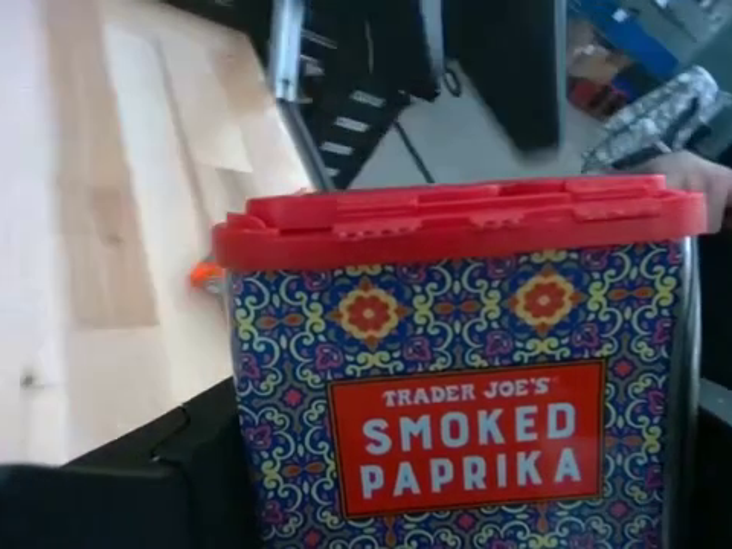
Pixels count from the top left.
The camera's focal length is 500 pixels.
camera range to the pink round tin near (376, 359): no pink round tin visible
the smoked paprika tin near (456, 382) depth value: 6.6 centimeters
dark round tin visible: N
